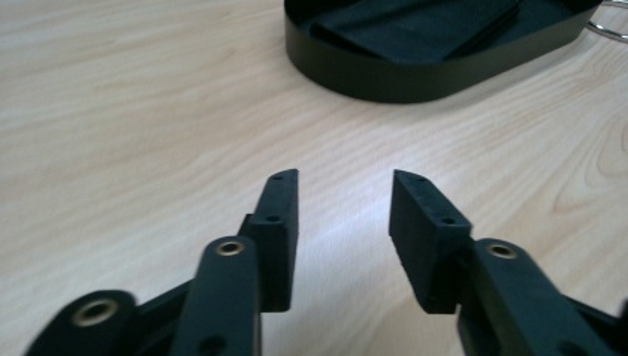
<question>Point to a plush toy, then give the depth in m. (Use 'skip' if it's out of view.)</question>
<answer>skip</answer>
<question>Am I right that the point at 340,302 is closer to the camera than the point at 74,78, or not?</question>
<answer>yes</answer>
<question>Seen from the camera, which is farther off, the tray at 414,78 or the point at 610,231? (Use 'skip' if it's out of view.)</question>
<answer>the tray at 414,78</answer>
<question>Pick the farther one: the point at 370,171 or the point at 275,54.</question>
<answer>the point at 275,54</answer>
